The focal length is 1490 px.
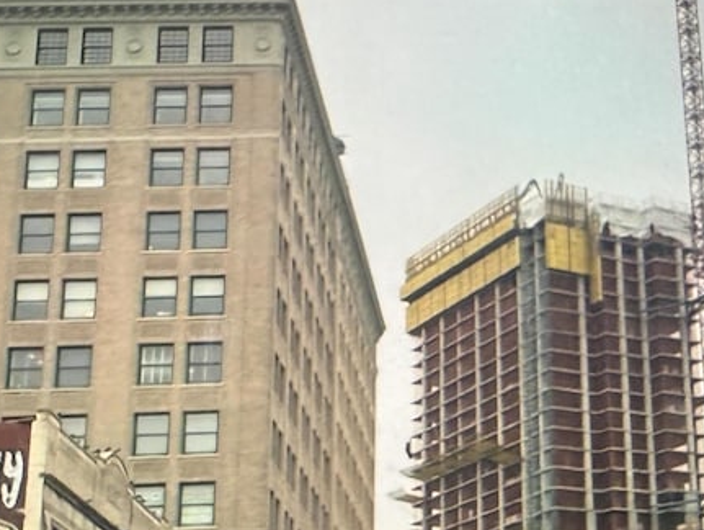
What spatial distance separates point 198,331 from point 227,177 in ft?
26.8

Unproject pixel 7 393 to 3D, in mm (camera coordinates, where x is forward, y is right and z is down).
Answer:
(70907, -16077, 6013)

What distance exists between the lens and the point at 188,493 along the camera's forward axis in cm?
7026

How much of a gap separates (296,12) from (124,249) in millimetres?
16459

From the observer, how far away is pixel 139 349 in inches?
2827

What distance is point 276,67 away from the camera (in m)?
77.0

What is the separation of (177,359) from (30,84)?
1653 cm

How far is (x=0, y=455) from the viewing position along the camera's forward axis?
144 ft

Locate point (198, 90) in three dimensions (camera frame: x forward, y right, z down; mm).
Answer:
(76797, -7773, -8841)

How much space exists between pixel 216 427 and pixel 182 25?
21.6 meters

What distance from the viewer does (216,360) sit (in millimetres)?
71558

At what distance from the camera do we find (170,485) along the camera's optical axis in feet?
231

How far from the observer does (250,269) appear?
72.5 metres

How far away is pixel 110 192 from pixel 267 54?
10.8 metres

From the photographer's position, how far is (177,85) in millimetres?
76999

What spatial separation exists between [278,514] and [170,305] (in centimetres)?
1173

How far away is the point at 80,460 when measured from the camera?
48366mm

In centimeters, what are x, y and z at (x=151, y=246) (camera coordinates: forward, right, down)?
(7358, -976, -90)
